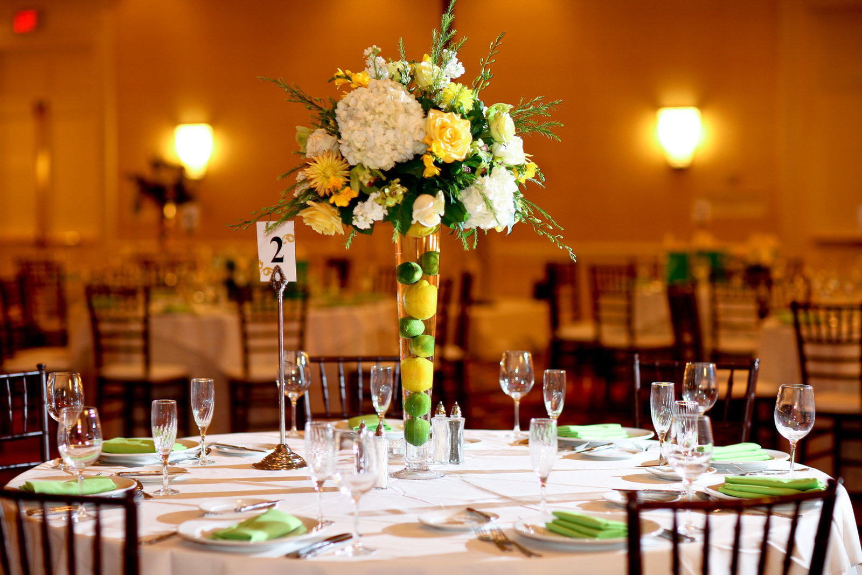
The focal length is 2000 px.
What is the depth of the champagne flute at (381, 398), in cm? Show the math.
Edge pixels: (381, 366), (381, 425)
Actual size ~ 13.9 cm
Size in the image = 425 - 366 = 59 px
Distance from the camera = focal length * actual size / size in the image = 2000 * 13.9 / 59 = 471.2 cm
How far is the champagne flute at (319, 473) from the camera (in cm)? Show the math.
Edge pixels: (318, 421), (318, 528)
Actual size ~ 21.4 cm
Size in the image = 528 - 421 = 107 px
Distance from the camera = focal length * actual size / size in the image = 2000 * 21.4 / 107 = 400.0 cm
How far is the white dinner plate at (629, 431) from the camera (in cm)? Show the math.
Edge pixels: (558, 441), (653, 432)
Actual size ~ 23.1 cm
Size in the image = sqrt((653 - 558)**2 + (441 - 432)**2) = 95 px
Distance from the camera = focal length * actual size / size in the image = 2000 * 23.1 / 95 = 486.3 cm
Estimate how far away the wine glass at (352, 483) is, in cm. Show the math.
Edge pixels: (362, 425), (361, 555)
Actual size ~ 25.8 cm
Size in the image = sqrt((362 - 361)**2 + (555 - 425)**2) = 130 px
Distance from the camera = focal length * actual size / size in the image = 2000 * 25.8 / 130 = 396.9 cm
